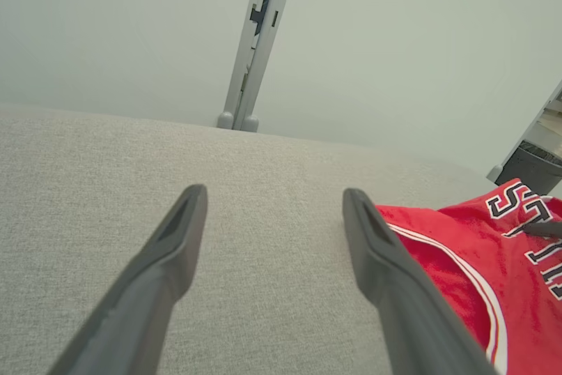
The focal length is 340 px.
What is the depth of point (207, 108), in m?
0.855
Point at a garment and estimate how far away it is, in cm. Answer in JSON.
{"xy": [525, 286], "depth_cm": 30.7}
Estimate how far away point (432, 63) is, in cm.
94.0
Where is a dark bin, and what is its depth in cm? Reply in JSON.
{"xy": [534, 165], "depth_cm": 121.2}
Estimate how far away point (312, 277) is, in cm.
29.2
